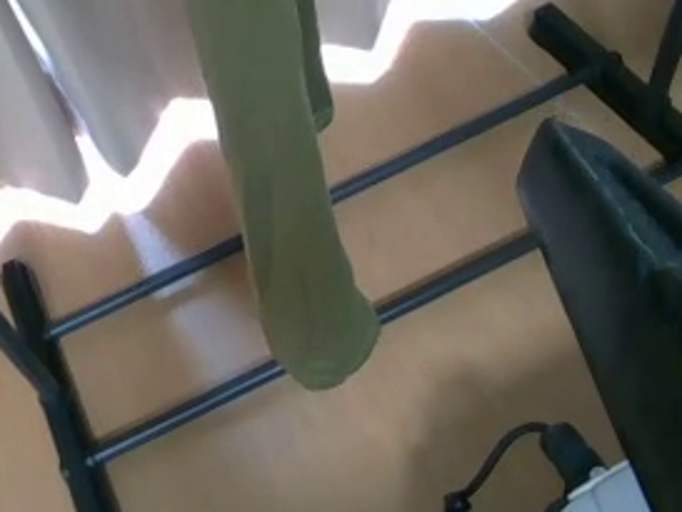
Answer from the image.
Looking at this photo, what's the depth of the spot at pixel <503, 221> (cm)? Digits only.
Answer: 92.1
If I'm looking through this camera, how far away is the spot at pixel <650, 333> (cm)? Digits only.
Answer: 14.2
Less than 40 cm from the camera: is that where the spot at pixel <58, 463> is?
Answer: Nope.
